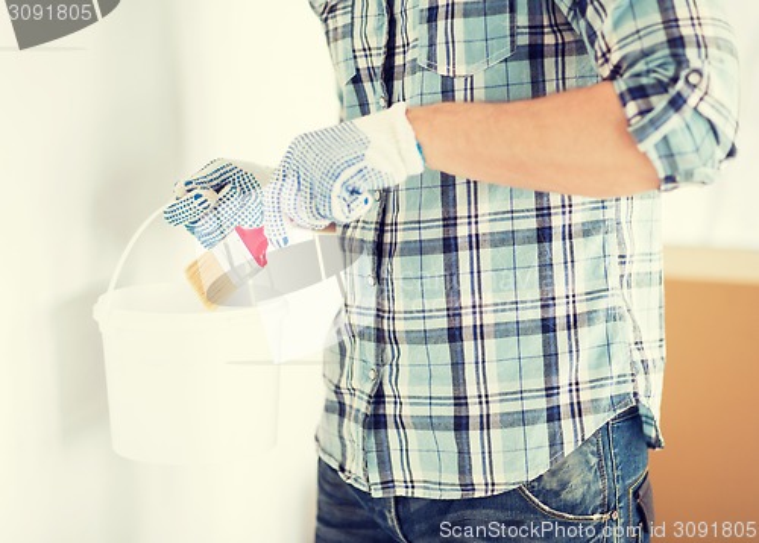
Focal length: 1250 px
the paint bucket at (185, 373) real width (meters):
0.24
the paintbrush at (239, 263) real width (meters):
0.06
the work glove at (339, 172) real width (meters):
0.10
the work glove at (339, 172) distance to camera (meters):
1.27
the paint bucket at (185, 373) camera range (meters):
1.42
